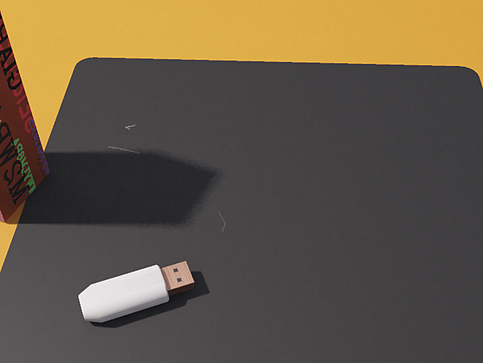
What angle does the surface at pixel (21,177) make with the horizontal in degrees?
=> About 90 deg.
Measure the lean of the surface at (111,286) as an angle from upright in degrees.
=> About 88 deg.
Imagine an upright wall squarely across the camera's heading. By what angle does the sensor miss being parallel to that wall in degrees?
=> About 47 deg.
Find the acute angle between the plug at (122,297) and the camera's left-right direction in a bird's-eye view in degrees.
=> About 21 deg.
